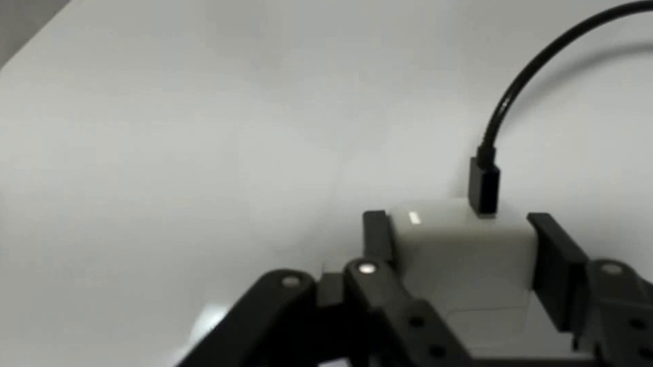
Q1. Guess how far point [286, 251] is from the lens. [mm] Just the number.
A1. 256

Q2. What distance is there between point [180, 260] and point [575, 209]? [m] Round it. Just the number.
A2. 0.20

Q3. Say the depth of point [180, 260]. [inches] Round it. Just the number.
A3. 11

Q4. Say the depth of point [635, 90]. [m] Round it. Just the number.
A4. 0.20

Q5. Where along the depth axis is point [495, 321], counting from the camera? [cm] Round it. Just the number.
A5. 16

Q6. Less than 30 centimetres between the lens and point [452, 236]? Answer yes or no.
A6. yes

